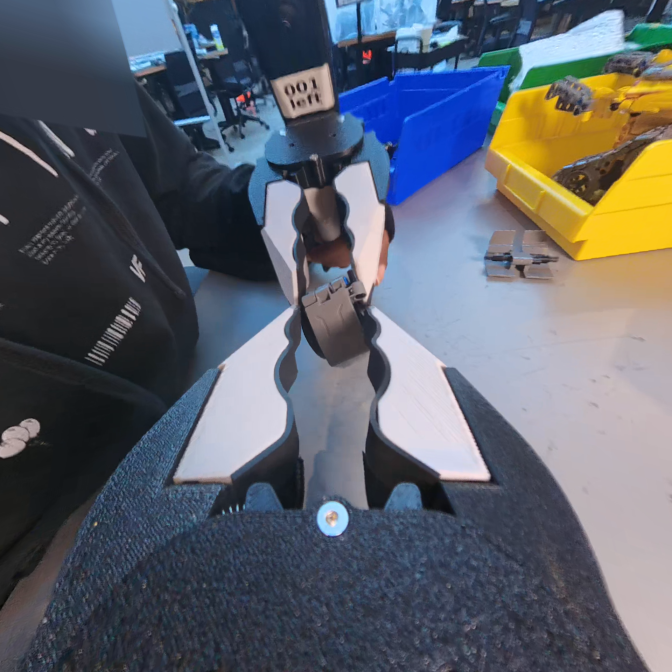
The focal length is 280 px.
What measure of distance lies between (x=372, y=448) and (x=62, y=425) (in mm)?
190

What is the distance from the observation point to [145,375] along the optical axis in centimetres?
21.4

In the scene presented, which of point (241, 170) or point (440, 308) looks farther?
point (241, 170)

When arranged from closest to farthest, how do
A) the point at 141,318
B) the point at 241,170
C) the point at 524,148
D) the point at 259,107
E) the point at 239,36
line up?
the point at 141,318 < the point at 241,170 < the point at 524,148 < the point at 239,36 < the point at 259,107

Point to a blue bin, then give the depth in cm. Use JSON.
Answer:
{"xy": [437, 120], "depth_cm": 36.7}

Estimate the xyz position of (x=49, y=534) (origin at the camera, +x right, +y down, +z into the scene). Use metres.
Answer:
(-0.176, 0.122, 0.173)

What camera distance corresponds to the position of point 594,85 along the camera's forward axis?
0.327 meters

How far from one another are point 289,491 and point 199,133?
13.643 feet

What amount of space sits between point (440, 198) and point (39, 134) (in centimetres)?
41.3

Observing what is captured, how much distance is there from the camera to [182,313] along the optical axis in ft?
0.881

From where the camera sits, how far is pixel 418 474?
0.065m

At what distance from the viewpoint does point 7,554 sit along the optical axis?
0.156 meters

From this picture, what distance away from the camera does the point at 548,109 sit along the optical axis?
340 millimetres

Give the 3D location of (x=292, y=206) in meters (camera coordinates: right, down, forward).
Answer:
(-0.028, -0.084, 0.183)

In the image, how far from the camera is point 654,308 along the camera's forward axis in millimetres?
226

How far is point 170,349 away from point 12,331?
0.316 feet

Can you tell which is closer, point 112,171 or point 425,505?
point 425,505

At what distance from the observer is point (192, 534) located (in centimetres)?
4.9
